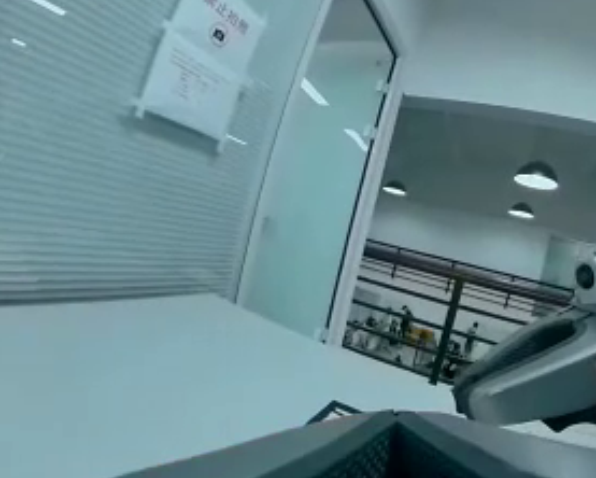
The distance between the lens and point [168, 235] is 105 centimetres.
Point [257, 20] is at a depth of 105 centimetres.
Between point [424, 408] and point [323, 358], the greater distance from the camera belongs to point [323, 358].
